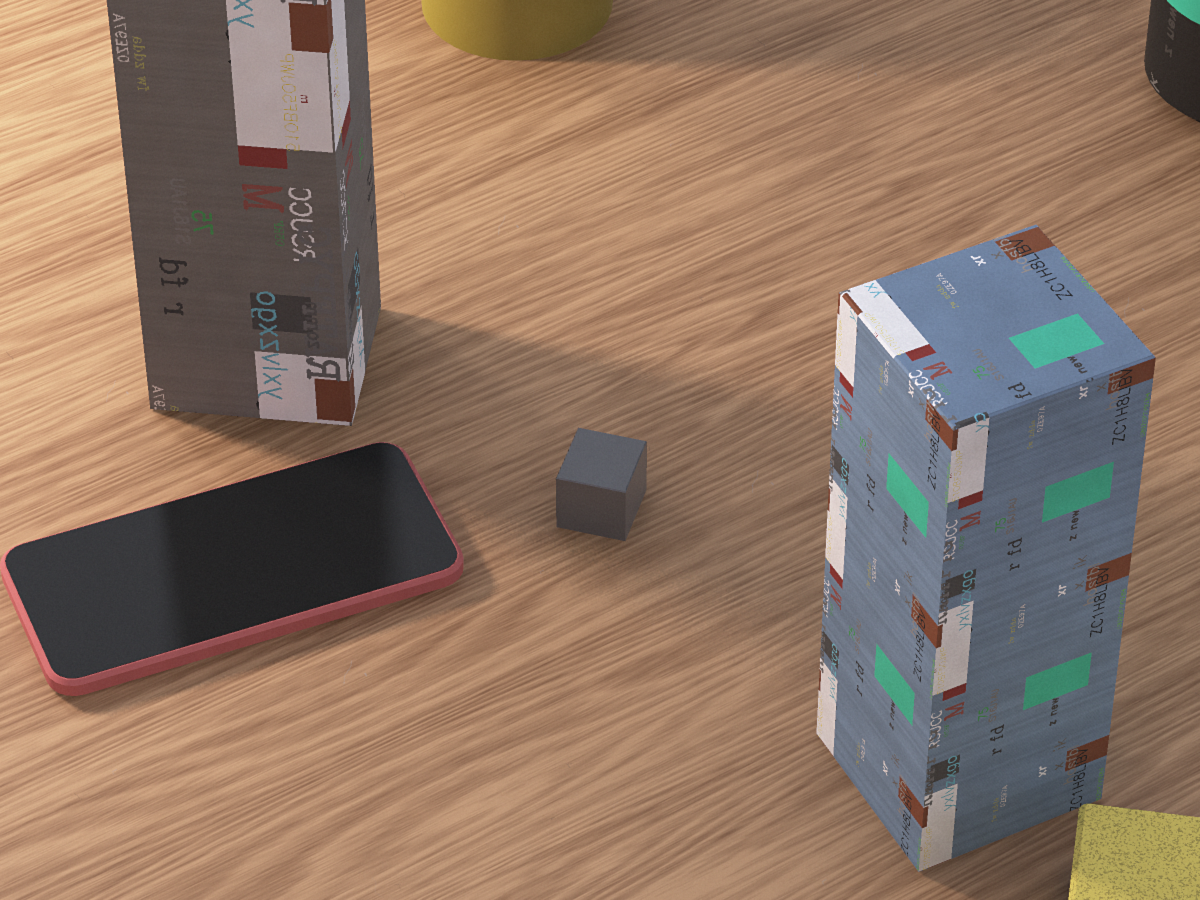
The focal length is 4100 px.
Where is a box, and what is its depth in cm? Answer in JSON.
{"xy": [978, 541], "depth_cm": 124.3}
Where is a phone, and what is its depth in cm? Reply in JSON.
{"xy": [229, 567], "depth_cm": 143.2}
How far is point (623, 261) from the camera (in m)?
1.56
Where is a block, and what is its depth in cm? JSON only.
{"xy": [601, 484], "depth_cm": 143.8}
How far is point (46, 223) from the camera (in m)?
1.58
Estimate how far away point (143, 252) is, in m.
1.45
